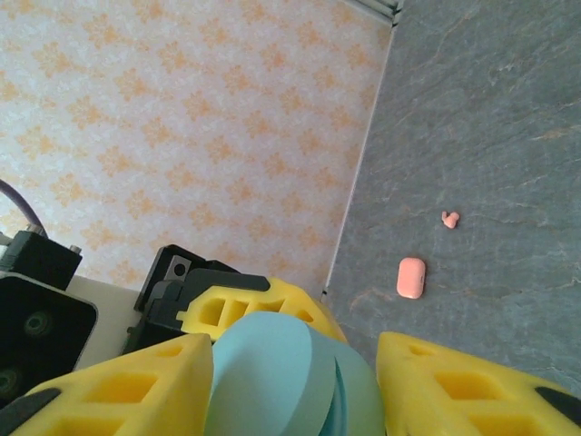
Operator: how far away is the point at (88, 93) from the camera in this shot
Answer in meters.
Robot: 0.623 m.
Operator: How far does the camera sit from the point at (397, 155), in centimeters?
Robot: 64.2 cm.
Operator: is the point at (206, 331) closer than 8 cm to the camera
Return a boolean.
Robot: False
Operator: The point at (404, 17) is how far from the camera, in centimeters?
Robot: 70.9 cm.
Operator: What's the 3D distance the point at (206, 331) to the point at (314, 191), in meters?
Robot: 0.697 m.
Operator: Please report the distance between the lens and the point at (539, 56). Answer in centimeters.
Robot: 42.9 cm.
